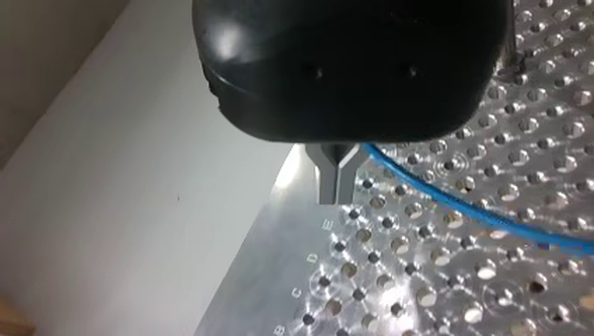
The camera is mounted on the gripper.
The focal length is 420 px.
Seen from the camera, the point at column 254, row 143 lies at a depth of 1312mm.
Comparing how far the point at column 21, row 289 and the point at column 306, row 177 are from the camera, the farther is the point at column 21, row 289.
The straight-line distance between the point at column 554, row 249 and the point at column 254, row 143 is 1167mm.
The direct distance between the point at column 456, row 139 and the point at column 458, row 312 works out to 94mm.
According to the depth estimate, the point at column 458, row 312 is 185mm from the camera.
